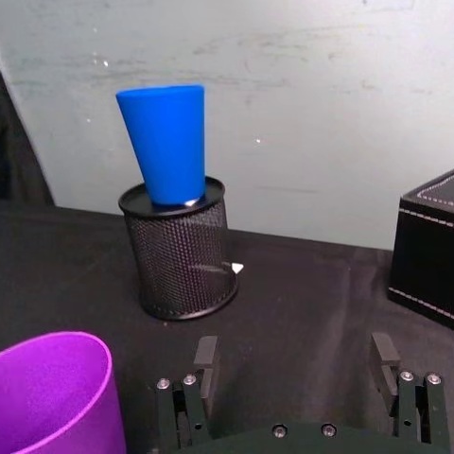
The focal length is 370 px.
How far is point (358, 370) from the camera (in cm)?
25.3
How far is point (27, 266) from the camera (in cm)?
40.1
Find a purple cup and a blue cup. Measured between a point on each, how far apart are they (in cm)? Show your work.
Purple cup: at (43, 396), depth ≈ 18.7 cm
Blue cup: at (164, 117), depth ≈ 24.9 cm
Difference across the image ≈ 16.5 cm
Depth difference = 24.9 - 18.7 = 6.2 cm
Distance = √(difference across the image² + depth difference²) = √(16.5² + 6.2²) = 17.6 cm
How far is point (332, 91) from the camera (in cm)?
60.0
